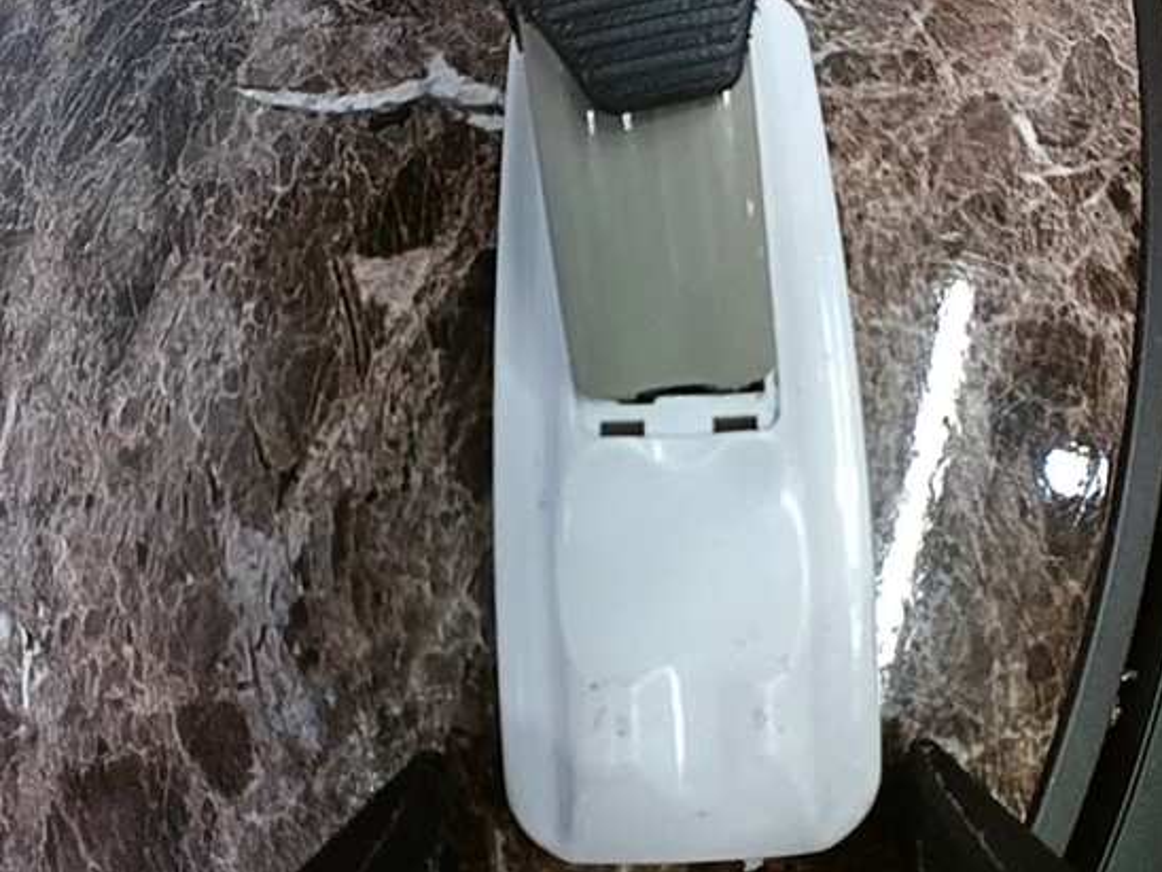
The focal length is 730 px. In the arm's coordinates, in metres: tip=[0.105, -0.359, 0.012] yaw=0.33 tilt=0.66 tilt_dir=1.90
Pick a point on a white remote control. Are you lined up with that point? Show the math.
White remote control: at (692, 612)
Where the gripper would land, going straight down: (678, 787)
Gap right in the image ~ 0.002 m
Gap up in the image ~ 0.027 m
Image right, in the arm's axes = (cos(yaw), sin(yaw)) = (cos(0.33), sin(0.33)) = (0.946, 0.324)
Image up, in the arm's axes = (-sin(yaw), cos(yaw)) = (-0.324, 0.946)
Move = gap right * image right + gap up * image up = 0.002 * (0.946, 0.324) + 0.027 * (-0.324, 0.946) = (-0.007, 0.026) m
New position = tip + move = (0.105, -0.359) + (-0.007, 0.026) = (0.098, -0.333) m
Length of the move = sqrt((-0.007)**2 + 0.026**2) = 0.027 m
Lined up (within 0.02 m)? 0.027 >= 0.02, so no
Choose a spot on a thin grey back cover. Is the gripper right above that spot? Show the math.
Thin grey back cover: at (647, 251)
Where the gripper would land, going straight down: (678, 787)
Gap right in the image ~ -0.003 m
Gap up in the image ~ 0.063 m
Image right, in the arm's axes = (cos(yaw), sin(yaw)) = (cos(0.33), sin(0.33)) = (0.946, 0.324)
Image up, in the arm's axes = (-sin(yaw), cos(yaw)) = (-0.324, 0.946)
Move = gap right * image right + gap up * image up = -0.003 * (0.946, 0.324) + 0.063 * (-0.324, 0.946) = (-0.023, 0.059) m
New position = tip + move = (0.105, -0.359) + (-0.023, 0.059) = (0.082, -0.300) m
Length of the move = sqrt((-0.023)**2 + 0.059**2) = 0.063 m
Lined up (within 0.02 m)? 0.063 >= 0.02, so no
